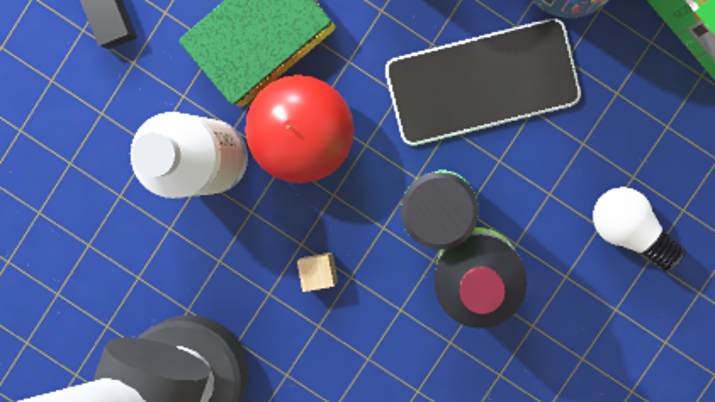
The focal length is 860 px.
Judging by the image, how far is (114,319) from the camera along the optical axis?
0.74 meters

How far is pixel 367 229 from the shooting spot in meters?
0.72

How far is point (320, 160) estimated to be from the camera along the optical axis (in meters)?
0.65

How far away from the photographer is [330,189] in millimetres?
719

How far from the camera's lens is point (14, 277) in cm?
75.3

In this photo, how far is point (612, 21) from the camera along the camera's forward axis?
68.6cm

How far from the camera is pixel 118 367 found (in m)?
0.59

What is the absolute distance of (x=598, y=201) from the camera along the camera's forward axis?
0.67 meters

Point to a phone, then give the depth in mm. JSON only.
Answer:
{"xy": [483, 82], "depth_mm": 692}
